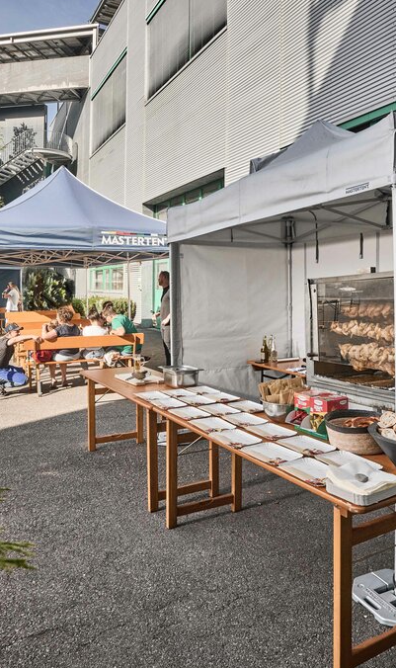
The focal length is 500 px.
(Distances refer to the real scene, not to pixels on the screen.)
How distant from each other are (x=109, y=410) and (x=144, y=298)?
40.8 feet

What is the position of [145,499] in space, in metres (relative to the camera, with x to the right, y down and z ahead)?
(-0.41, 1.28, 3.89)

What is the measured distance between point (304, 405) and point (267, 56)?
32.9ft

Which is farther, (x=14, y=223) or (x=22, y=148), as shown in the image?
(x=22, y=148)

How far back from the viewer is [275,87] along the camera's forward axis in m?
10.4

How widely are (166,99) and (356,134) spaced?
49.7 feet

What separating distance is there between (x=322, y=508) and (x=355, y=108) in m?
6.92

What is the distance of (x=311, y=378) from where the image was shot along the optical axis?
3.93m

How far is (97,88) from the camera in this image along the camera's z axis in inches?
971

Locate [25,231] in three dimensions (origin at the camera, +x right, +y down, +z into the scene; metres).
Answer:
(-2.69, -1.59, 7.79)

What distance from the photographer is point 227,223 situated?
3934 mm

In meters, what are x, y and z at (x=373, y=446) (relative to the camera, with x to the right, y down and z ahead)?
(0.84, 0.53, 2.38)

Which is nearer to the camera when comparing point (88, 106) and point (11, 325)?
point (11, 325)

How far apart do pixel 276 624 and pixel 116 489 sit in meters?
1.95

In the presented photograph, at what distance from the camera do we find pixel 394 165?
2.34m

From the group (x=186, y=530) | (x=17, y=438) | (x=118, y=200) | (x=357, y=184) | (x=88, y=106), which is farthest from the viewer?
(x=88, y=106)

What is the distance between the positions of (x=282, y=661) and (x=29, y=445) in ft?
12.5

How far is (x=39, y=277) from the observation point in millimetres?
21627

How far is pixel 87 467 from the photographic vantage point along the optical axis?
4.58 m

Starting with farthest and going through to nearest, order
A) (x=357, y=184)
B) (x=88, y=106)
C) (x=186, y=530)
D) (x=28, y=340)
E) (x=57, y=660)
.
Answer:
(x=88, y=106) > (x=28, y=340) > (x=186, y=530) > (x=357, y=184) > (x=57, y=660)

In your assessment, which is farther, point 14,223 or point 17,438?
point 14,223

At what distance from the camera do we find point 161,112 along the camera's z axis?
16515 mm

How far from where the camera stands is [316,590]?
2.69m
